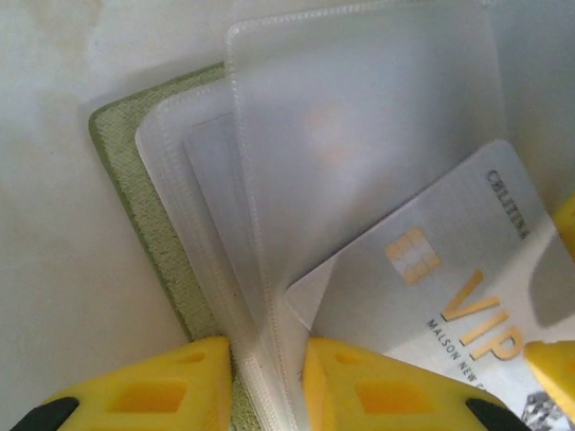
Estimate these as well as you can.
> Find the distance between pixel (405, 297) and the camera.
9.6 cm.
> Of pixel (498, 409) and pixel (66, 316), which is a longer way from the camera?
Pixel (66, 316).
> I want to know how far the card holder near (138, 195) is from the camera.
8.5 cm.
> What's the distance from my viewpoint to pixel (191, 11)?
8.3 cm.
